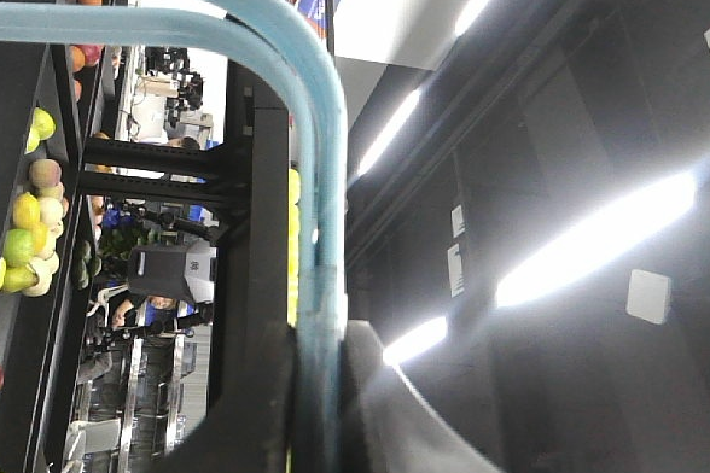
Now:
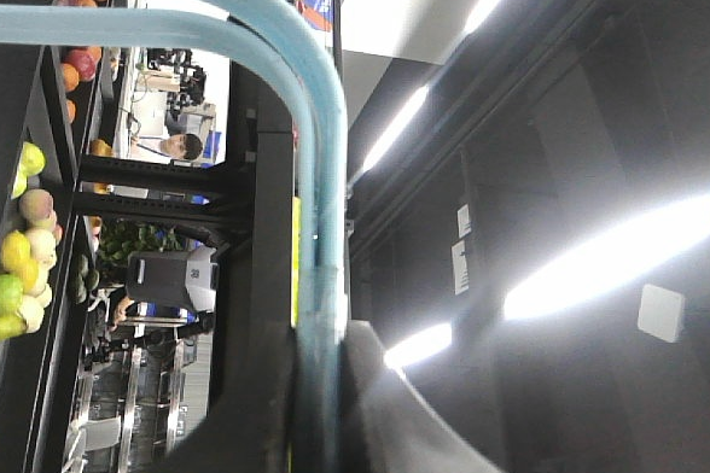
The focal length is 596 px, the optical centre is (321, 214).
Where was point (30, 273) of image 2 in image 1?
[40, 236]
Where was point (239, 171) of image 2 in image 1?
[237, 153]
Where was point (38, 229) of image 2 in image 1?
[46, 197]
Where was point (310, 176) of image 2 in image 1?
moved
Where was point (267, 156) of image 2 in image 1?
[264, 134]
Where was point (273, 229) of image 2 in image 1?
[270, 198]
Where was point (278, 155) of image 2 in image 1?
[274, 130]
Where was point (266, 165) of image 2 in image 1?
[262, 140]
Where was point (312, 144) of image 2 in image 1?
moved
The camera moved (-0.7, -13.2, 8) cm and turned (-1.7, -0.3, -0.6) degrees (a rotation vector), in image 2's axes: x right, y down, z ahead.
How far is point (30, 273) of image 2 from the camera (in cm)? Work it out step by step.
Match in image 1: (40, 236)
Lens distortion: small
Without the rotation = (40, 236) rotated by (1.7, 0.3, 0.6) degrees = (44, 215)
Shift in y = 215 - 273 = -58 px
Pixels from centre = 215 - 214 = 1 px
Depth = (focal length * move down - pixels from centre * move ahead) / shift = (596 * (-13.2) - 1 * 8) / (-58) = (-7867.2 - 8) / (-58) = -7875.2 / (-58) = 135.8 cm
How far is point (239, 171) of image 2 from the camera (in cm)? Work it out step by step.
Match in image 1: (237, 153)
Lens distortion: small
Without the rotation = (237, 153) rotated by (1.7, 0.3, 0.6) degrees = (241, 134)
Shift in y = 134 - 171 = -37 px
Pixels from centre = 134 - 214 = -80 px
Depth = (focal length * move down - pixels from centre * move ahead) / shift = (596 * (-13.2) - (-80) * 8) / (-37) = (-7867.2 - (-640)) / (-37) = -7227.2 / (-37) = 195.3 cm
